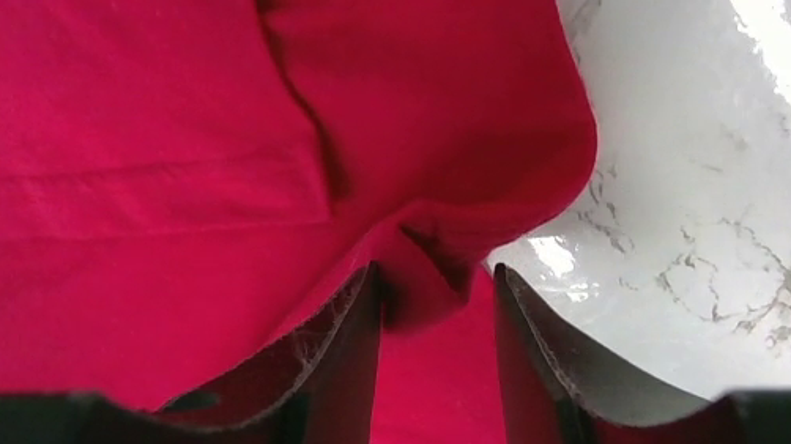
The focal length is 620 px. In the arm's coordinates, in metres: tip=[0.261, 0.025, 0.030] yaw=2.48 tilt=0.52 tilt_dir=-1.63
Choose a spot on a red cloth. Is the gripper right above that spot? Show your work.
Red cloth: pixel (213, 112)
Going straight down, the gripper lands at: (440, 274)
Error right in the picture ≈ -0.066 m
Error up in the picture ≈ 0.034 m
Picture right, in the arm's axes = (cos(yaw), sin(yaw)) = (cos(2.48), sin(2.48)) = (-0.789, 0.614)
Picture up, in the arm's axes = (-sin(yaw), cos(yaw)) = (-0.614, -0.789)
Move = error right × picture right + error up × picture up = -0.066 × (-0.789, 0.614) + 0.034 × (-0.614, -0.789) = (0.031, -0.067) m
New position = tip + move = (0.261, 0.025) + (0.031, -0.067) = (0.292, -0.042) m
Distance to move = √(0.031² + (-0.067)²) = 0.074 m
Lined up (within 0.02 m)? 0.074 ≥ 0.02, so no
